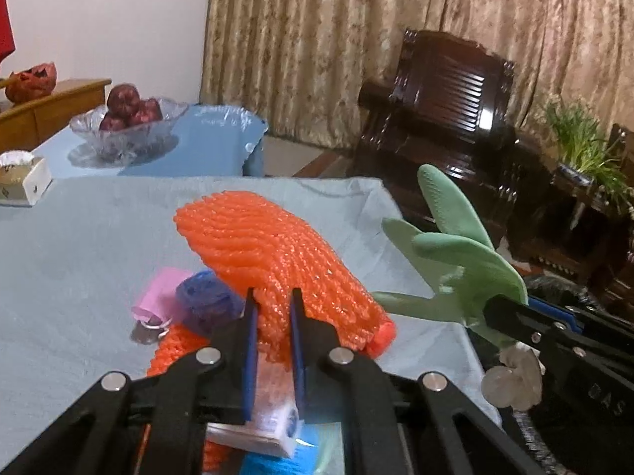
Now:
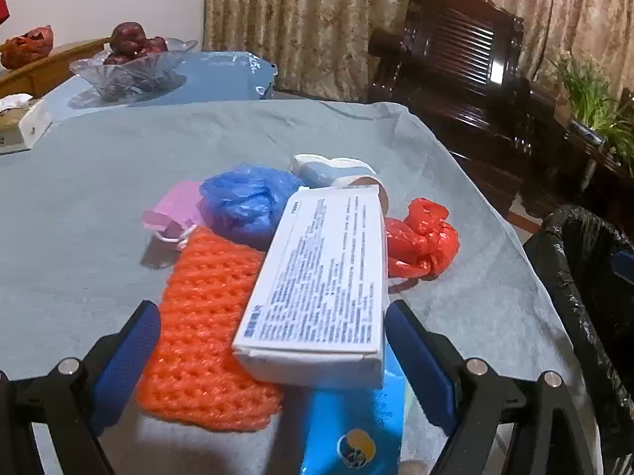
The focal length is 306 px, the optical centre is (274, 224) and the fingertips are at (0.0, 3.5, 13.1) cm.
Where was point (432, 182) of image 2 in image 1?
[388, 265]
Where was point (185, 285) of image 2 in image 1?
[162, 370]
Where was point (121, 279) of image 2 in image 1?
[112, 347]
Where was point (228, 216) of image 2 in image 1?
[197, 316]
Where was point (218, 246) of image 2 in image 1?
[188, 342]
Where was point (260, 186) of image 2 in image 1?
[223, 295]
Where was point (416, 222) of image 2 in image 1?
[358, 315]
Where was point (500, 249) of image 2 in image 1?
[440, 333]
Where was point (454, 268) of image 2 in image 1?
[394, 350]
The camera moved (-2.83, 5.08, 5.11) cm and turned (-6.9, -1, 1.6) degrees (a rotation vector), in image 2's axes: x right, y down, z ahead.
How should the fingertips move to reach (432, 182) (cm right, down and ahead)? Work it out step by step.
Match in image 1: (388, 265)
Lens distortion: too large to triangulate
Depth ≈ 30.6 cm
Right of the camera ≈ 17.6 cm
Down from the camera ≈ -4.6 cm
Offset = (right, down, depth) − fingertips = (17.6, -4.6, 30.6) − (0.0, 3.5, 13.1) = (17.6, -8.1, 17.5) cm
Between the fingers? no
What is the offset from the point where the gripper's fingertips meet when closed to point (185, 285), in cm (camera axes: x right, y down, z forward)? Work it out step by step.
Match in image 1: (162, 370)
Lens distortion: too large to triangulate
Depth ≈ 14.9 cm
Right of the camera ≈ -4.5 cm
Down from the camera ≈ 3.1 cm
Offset = (right, down, depth) − fingertips = (-4.5, 3.1, 14.9) − (0.0, 3.5, 13.1) = (-4.5, -0.4, 1.8) cm
Between the fingers? no
